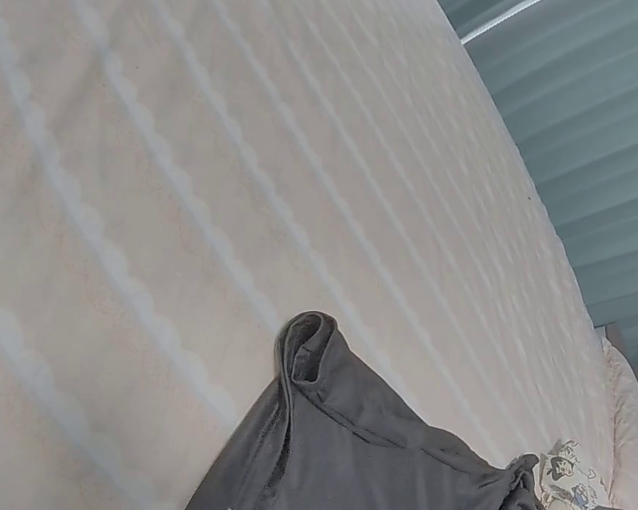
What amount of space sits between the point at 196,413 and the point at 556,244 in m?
1.209

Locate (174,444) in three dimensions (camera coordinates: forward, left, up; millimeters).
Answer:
(219, 94, -112)

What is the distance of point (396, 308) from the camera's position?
0.413m

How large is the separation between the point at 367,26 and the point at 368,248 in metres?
0.445

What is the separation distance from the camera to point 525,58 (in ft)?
4.120

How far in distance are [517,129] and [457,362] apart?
1279 mm

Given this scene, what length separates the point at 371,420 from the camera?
12.18 inches

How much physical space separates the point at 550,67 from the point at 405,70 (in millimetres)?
943

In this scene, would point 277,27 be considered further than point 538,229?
No

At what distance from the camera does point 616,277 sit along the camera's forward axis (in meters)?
1.351

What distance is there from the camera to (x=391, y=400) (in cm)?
34.3

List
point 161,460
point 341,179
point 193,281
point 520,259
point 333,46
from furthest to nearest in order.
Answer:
point 520,259, point 333,46, point 341,179, point 193,281, point 161,460

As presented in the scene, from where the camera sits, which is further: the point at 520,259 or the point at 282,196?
the point at 520,259

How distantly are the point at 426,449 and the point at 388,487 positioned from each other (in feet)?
0.215

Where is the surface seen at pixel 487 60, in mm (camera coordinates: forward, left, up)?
(1342, -606, 780)

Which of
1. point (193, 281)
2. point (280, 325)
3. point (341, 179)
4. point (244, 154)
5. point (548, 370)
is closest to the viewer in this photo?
point (193, 281)

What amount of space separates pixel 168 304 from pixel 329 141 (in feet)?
0.873

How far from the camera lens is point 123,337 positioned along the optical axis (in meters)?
0.229

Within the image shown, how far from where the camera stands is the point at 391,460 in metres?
0.324

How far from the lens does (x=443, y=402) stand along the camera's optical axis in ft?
1.336

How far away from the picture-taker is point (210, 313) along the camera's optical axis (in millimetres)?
273

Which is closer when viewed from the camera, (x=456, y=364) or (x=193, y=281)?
(x=193, y=281)

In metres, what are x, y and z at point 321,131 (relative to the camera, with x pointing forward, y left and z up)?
(0.436, 0.000, 0.139)
